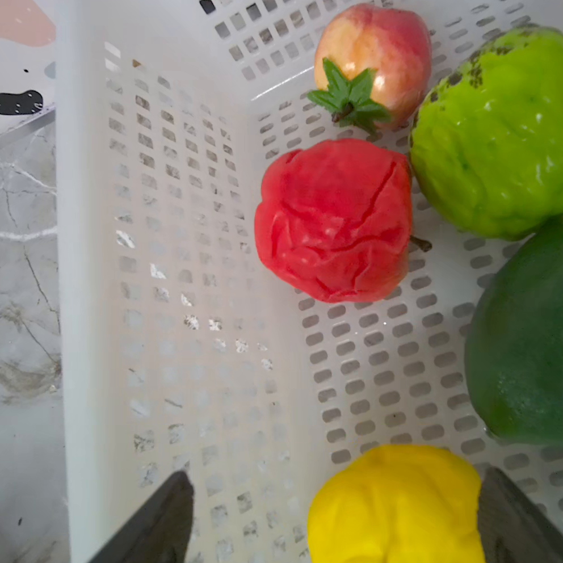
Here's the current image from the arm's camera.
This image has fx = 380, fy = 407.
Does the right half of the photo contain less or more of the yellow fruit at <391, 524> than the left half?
more
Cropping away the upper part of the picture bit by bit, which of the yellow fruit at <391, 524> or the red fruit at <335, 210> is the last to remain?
the yellow fruit
